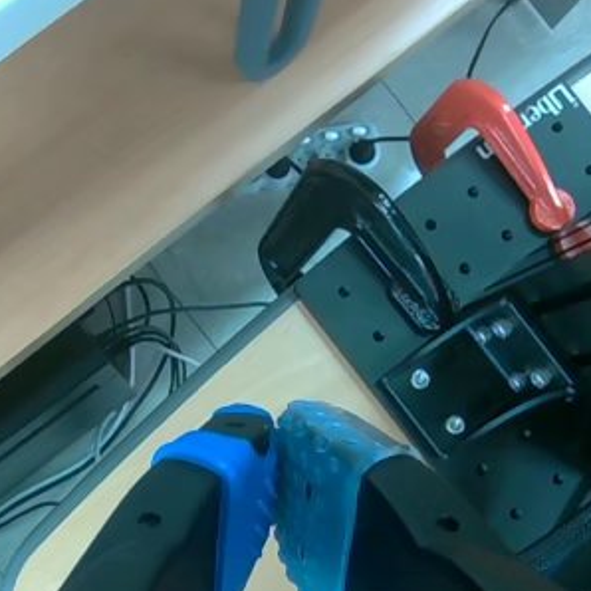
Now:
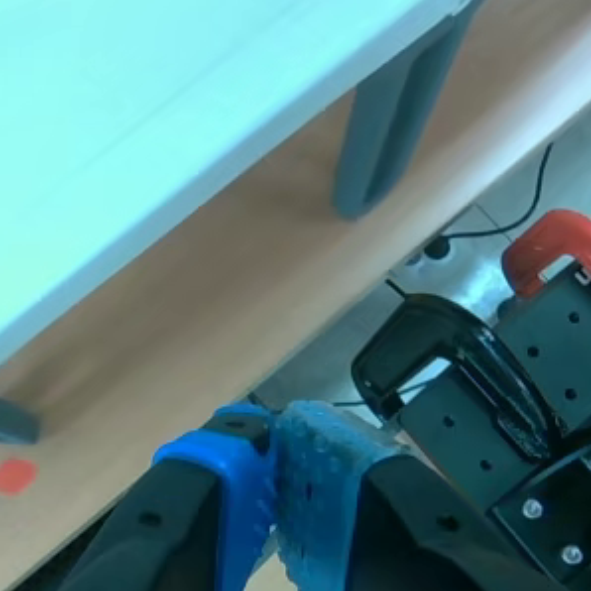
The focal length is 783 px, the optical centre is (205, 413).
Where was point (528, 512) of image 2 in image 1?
[416, 383]
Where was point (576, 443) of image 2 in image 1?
[465, 314]
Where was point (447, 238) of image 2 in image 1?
[371, 140]
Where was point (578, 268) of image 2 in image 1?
[480, 142]
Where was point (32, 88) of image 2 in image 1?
out of view
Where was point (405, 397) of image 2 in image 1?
[304, 269]
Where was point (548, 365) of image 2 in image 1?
[444, 239]
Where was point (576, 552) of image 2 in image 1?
[459, 422]
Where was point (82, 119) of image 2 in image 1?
out of view
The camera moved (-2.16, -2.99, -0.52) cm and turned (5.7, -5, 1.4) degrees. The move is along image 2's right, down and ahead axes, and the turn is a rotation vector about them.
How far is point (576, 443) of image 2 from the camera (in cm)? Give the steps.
Match in image 1: (465, 314)
Lens distortion: small
Corrected for the turn = (465, 314) rotated by (-5.7, 5, -1.4) degrees = (539, 383)
Shift in y = 383 − 443 = -60 px
Pixels from centre = 383 − 413 = -30 px
Depth = (focal length × move down − pixels from centre × move ahead) ÷ shift = (783 × (-2.99) − (-30) × (-0.52)) ÷ (-60) = (-2341.17 − 15.6) ÷ (-60) = -2356.77 ÷ (-60) = 39.3 cm
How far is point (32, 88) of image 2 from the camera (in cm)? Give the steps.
Match in image 1: out of view, so can't triangulate
Depth ≈ 23.4 cm
